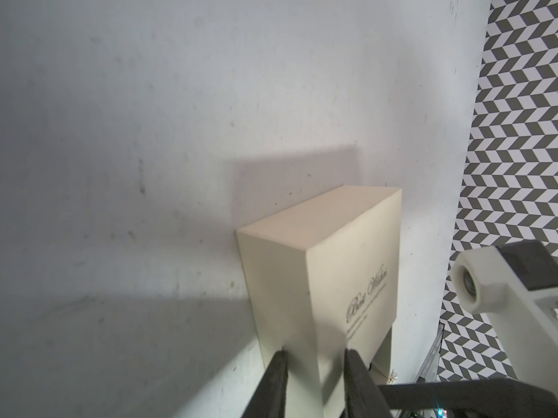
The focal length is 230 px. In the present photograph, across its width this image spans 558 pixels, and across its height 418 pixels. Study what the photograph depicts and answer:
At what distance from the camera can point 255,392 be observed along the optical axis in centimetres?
6.6

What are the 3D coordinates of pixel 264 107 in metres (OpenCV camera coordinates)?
(-0.005, -0.035, 0.089)

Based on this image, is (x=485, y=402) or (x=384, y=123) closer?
(x=485, y=402)

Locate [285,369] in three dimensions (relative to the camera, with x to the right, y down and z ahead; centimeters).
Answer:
(0.2, 5.2, 7.8)

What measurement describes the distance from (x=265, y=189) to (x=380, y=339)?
9.7cm

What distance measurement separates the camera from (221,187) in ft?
0.268

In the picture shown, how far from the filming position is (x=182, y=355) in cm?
8.1

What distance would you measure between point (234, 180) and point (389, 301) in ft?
0.341

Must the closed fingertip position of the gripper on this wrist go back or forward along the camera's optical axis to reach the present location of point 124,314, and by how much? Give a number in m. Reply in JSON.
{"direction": "back", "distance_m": 0.026}

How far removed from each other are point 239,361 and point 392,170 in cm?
17.8

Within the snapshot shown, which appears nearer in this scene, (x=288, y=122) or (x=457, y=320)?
(x=288, y=122)

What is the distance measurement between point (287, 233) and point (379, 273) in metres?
0.059

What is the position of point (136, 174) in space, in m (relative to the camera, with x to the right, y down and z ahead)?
(-0.036, -0.008, 0.064)

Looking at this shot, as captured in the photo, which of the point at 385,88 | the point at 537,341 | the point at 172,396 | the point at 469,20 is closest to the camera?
the point at 172,396

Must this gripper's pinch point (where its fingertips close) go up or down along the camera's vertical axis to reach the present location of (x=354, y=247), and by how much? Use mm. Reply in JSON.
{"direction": "up", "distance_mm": 40}

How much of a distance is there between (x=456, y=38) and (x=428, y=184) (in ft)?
0.597

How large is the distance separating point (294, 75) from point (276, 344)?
0.104 m

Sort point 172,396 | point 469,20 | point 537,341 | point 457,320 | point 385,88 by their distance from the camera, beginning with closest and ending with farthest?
point 172,396
point 537,341
point 385,88
point 469,20
point 457,320

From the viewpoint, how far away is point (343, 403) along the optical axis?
9.4 centimetres

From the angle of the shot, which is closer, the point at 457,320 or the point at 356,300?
the point at 356,300

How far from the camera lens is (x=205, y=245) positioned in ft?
0.267

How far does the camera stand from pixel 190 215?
76 millimetres

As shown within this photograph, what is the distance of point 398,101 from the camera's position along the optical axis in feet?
0.614

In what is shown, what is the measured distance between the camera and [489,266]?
0.403 ft

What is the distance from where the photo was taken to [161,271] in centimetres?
7.3

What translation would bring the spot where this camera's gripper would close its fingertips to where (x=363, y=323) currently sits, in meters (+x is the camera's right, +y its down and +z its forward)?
(0.030, -0.006, 0.009)

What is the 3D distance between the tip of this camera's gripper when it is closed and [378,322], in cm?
4.9
